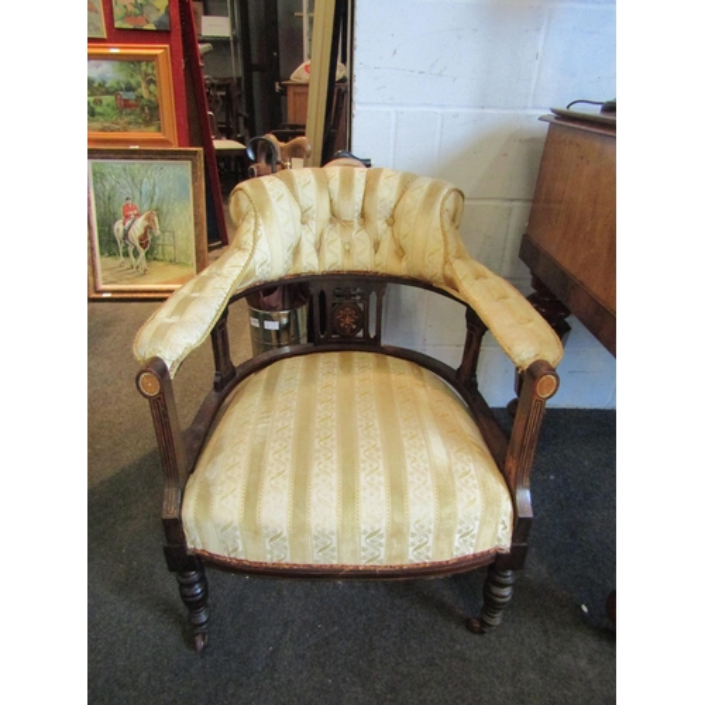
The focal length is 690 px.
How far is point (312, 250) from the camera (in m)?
1.30
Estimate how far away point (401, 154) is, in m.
1.49
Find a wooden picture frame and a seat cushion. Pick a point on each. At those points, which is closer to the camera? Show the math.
Wooden picture frame: at (154, 223), depth ≈ 246.0 cm
Seat cushion: at (346, 470), depth ≈ 104.6 cm
Comparison: 104.6 < 246.0
Closer: seat cushion
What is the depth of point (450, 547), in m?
1.04
